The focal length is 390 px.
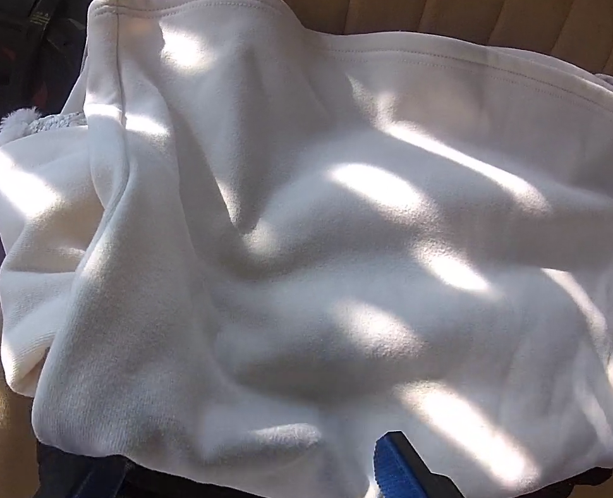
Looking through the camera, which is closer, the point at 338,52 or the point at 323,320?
the point at 323,320

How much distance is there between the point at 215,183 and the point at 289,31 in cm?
8.7

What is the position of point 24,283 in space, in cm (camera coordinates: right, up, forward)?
(-8.7, -0.7, 9.8)

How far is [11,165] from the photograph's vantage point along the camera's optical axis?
0.124 meters

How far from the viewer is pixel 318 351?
12.4 cm

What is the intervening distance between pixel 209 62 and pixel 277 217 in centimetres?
7.6

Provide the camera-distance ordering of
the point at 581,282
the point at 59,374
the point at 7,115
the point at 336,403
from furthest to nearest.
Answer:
the point at 7,115 → the point at 581,282 → the point at 336,403 → the point at 59,374

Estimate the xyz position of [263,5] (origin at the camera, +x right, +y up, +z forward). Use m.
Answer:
(-0.015, 0.114, 0.154)

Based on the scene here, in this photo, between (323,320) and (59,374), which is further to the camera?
(323,320)

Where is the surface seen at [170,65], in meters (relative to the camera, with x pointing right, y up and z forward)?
(-0.055, 0.084, 0.151)

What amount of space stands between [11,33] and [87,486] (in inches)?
30.13

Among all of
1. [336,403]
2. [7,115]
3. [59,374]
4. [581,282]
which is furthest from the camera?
[7,115]

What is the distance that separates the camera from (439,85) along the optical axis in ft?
0.567

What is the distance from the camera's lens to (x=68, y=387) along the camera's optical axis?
3.02 inches

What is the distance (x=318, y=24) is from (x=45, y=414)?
22.4cm

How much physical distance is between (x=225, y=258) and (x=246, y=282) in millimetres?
11

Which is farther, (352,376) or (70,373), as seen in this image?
(352,376)

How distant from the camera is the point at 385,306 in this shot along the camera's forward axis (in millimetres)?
134

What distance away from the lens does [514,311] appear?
14.0 cm

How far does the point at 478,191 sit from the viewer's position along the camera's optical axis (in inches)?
5.95

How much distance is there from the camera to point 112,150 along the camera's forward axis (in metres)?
0.114

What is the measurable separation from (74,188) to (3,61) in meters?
0.733

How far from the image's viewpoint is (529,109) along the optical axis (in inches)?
6.61
